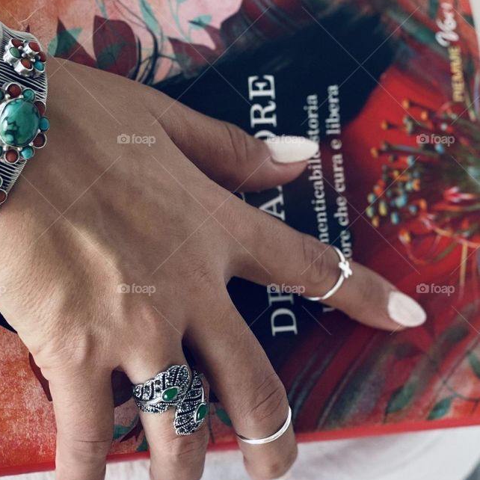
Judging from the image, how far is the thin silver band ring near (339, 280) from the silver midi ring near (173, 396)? 2.5 in
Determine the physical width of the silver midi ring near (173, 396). 0.8 in
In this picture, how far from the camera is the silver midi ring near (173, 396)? 12.5 in
